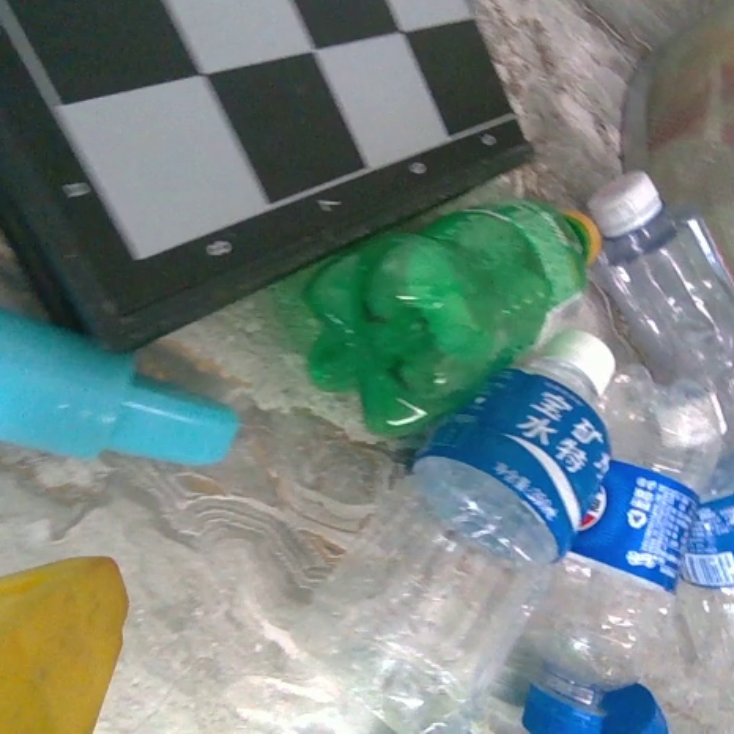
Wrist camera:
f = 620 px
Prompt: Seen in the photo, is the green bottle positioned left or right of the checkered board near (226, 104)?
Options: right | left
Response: right

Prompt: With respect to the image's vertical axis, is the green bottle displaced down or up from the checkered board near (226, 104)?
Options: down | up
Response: down

